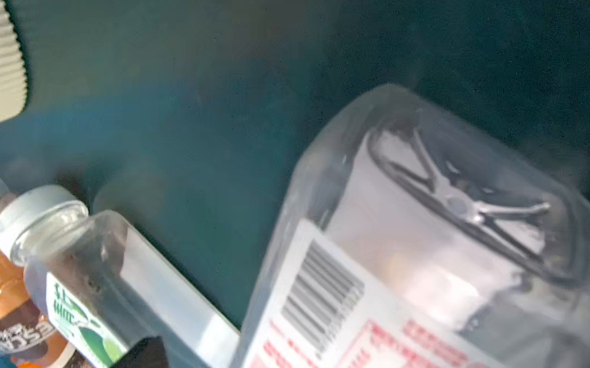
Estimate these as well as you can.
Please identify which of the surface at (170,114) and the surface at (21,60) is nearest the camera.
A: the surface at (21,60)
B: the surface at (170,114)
B
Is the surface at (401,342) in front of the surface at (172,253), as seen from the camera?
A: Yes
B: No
A
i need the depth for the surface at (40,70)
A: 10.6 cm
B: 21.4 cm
B
